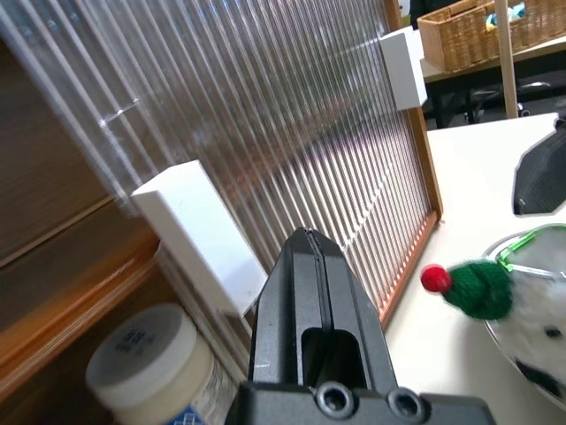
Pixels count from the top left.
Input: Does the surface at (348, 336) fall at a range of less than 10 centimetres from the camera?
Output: yep
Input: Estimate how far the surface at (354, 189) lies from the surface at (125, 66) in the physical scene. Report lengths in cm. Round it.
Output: 15 centimetres
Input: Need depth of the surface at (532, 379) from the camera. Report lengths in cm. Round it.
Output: 17 centimetres
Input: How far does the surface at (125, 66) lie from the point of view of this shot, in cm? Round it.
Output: 11 centimetres
